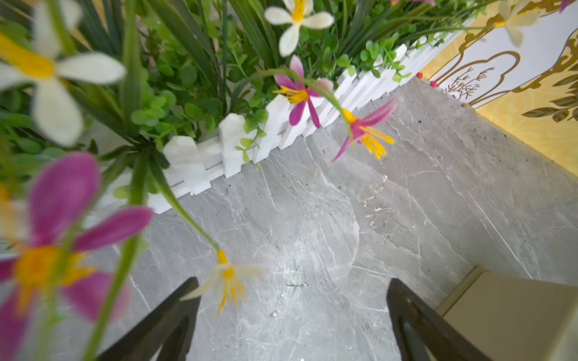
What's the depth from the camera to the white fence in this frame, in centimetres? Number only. 17.3
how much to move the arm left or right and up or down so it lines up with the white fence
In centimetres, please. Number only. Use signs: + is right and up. [-6.9, 2.1]
